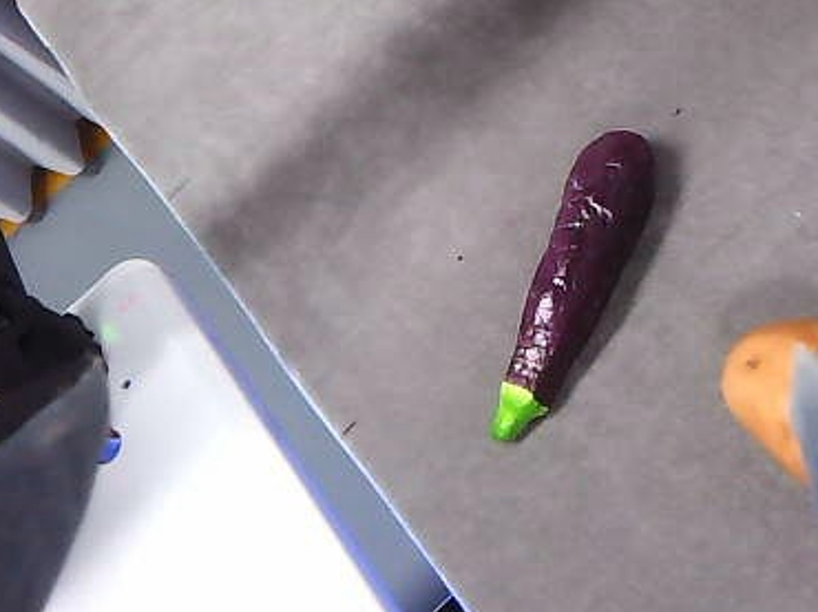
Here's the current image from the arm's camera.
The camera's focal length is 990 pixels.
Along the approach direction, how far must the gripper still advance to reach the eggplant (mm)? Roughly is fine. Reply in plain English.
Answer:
Estimated 330 millimeters.
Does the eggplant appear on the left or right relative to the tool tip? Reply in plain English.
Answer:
From what I can see, right.
